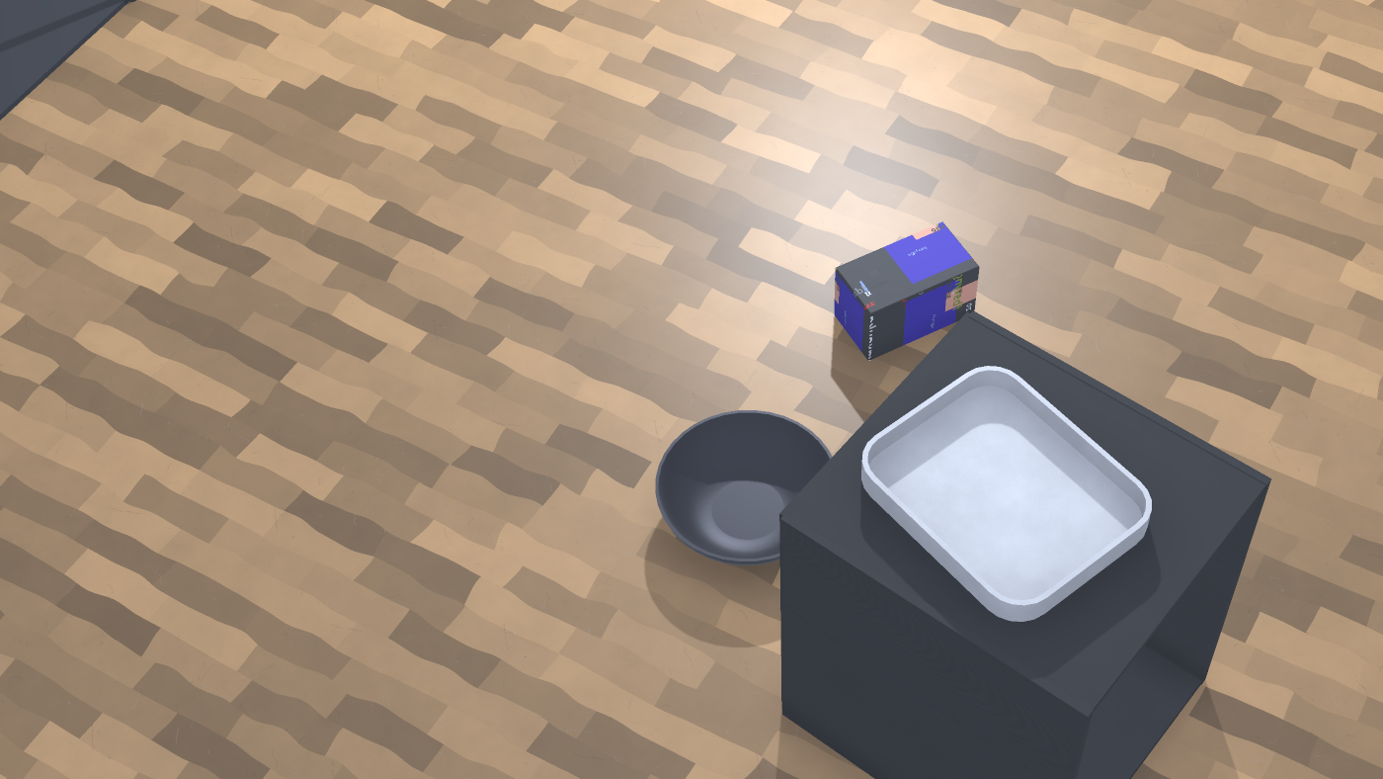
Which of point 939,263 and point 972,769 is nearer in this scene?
point 972,769

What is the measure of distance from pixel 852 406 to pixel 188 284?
70.3 centimetres

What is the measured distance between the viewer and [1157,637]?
1746mm

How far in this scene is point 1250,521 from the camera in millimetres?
1550

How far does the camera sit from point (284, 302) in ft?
6.76

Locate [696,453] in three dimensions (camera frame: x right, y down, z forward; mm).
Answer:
(5, 60, 1896)

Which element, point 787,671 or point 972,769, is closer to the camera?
point 972,769

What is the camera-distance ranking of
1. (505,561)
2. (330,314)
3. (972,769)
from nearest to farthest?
(972,769)
(505,561)
(330,314)

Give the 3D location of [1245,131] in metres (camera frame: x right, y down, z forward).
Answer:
(0.595, -0.276, 2.152)

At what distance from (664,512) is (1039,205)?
56.5 centimetres

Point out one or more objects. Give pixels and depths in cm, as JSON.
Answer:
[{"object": "bowl", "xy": [736, 482], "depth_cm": 189.6}]

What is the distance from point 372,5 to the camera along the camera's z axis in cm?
233.2

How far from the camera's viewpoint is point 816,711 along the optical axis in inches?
66.81

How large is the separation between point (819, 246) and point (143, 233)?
71.6cm

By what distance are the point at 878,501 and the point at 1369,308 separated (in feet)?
2.44

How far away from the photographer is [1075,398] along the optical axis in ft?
5.13

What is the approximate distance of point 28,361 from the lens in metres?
2.03

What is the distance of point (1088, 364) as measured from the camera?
6.463 feet
